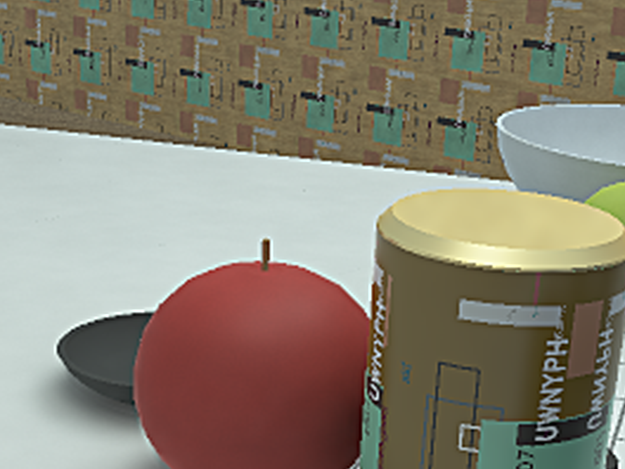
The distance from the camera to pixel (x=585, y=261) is 34.2 centimetres.
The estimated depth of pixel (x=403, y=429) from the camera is 36.2 centimetres.
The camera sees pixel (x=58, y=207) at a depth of 78.4 centimetres.
